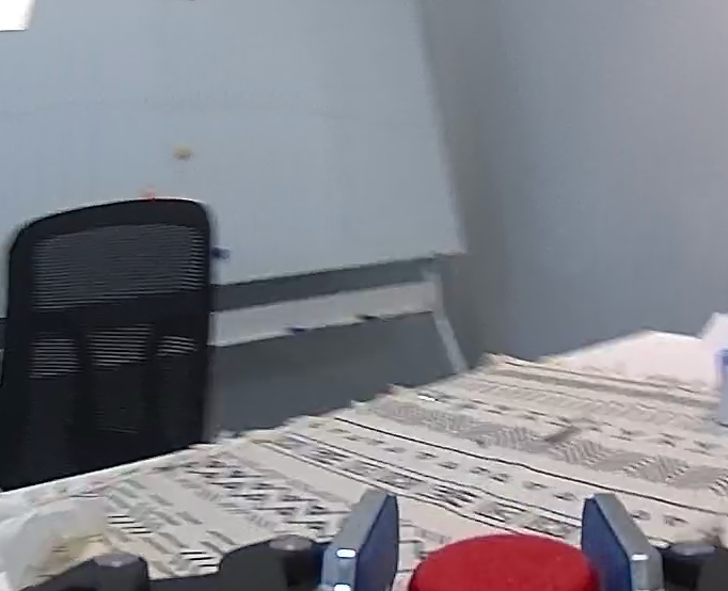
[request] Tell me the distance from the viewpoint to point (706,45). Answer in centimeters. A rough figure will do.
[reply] about 186 centimeters
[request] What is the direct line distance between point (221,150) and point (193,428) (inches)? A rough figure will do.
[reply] about 46 inches
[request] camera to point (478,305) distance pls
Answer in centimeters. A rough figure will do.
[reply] about 262 centimeters
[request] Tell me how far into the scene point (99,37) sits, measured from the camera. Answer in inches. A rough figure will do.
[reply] about 77 inches
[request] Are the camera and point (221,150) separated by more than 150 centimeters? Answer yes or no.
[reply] yes
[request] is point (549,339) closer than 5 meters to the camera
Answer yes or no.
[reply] yes
